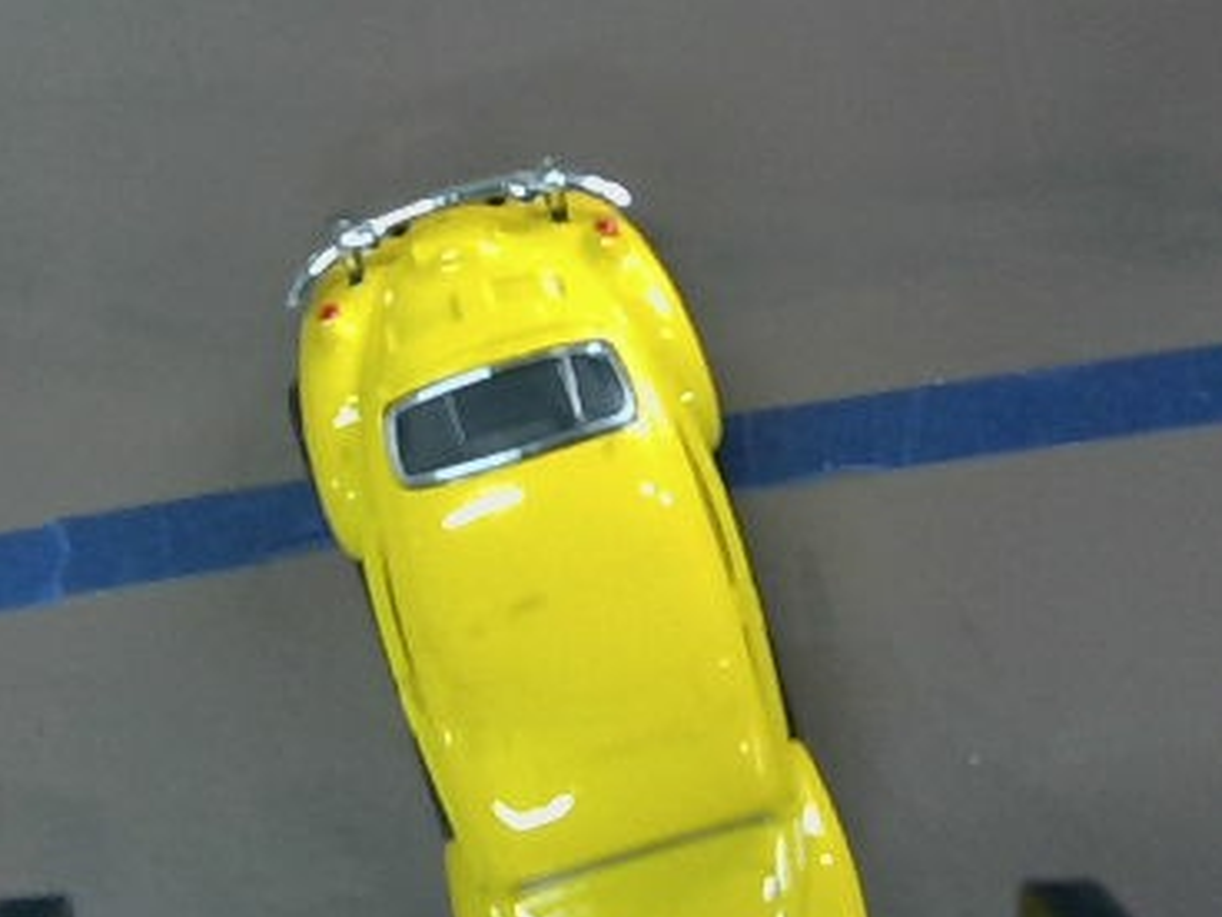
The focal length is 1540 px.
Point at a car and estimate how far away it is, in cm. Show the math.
Position in the image: (499, 400)
Opposite edges: (397, 685), (752, 573)
Apparent span = √((752 - 397)² + (685 - 573)²) = 372 px
Physical span ≈ 4.1 cm
Depth = focal length · physical span / apparent span = 1540 · 4.1 / 372 = 17.0 cm
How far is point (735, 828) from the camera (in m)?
0.16
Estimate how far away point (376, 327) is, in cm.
16.9
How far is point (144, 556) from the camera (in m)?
0.20
